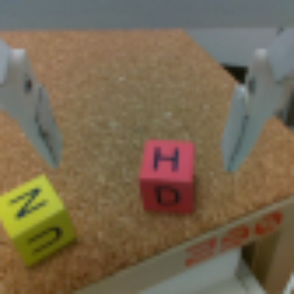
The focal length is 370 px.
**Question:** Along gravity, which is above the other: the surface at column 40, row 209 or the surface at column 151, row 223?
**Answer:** the surface at column 40, row 209

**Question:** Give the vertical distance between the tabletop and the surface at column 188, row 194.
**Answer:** 2.2 centimetres

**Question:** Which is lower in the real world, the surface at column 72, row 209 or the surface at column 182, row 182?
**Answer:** the surface at column 72, row 209

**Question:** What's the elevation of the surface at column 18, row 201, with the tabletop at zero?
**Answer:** 3.6 centimetres

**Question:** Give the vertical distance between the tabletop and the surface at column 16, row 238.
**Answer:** 3.2 centimetres

